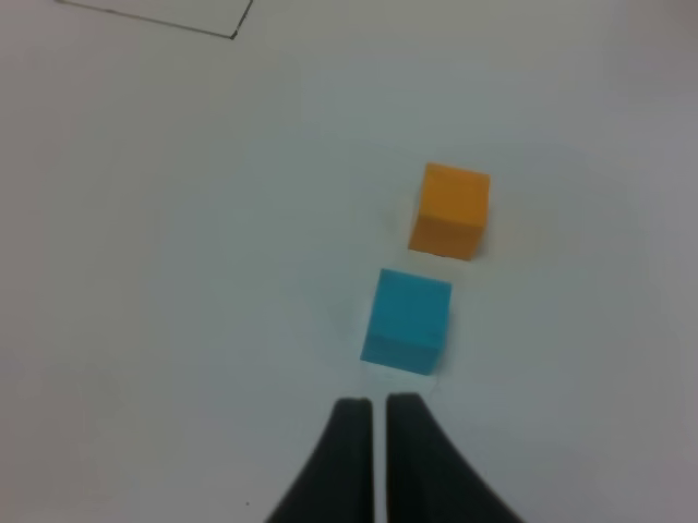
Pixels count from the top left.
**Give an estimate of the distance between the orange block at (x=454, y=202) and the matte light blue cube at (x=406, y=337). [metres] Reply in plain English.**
The vector from the orange block at (x=454, y=202) to the matte light blue cube at (x=406, y=337) has a length of 0.093m.

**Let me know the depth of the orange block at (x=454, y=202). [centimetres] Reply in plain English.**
The range from the camera to the orange block at (x=454, y=202) is 38.8cm.

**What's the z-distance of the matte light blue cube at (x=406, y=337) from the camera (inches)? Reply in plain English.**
From where the picture was taken, the matte light blue cube at (x=406, y=337) is about 13.5in away.

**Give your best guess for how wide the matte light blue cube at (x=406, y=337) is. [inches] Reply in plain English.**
The real-world width of the matte light blue cube at (x=406, y=337) is close to 1.6in.

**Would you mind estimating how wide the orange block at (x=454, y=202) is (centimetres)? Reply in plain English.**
The orange block at (x=454, y=202) is approximately 4.0cm in width.

